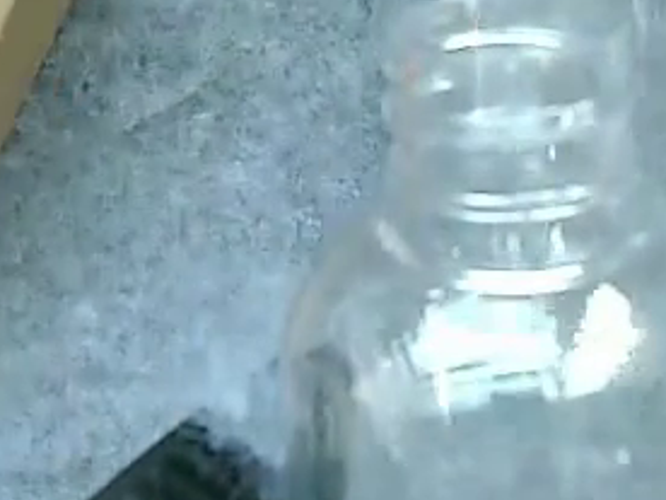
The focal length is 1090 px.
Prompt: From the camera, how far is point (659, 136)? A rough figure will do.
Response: Point (659, 136) sits about 23 cm away.

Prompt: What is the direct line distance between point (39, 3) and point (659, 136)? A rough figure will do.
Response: Roughly 13 cm.

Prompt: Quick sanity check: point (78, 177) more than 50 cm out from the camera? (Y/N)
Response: N

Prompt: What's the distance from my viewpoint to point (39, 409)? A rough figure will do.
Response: It's roughly 26 cm from the lens.

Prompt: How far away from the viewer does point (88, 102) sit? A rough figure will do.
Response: Roughly 24 cm from the viewpoint.

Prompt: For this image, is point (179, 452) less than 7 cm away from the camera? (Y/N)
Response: N

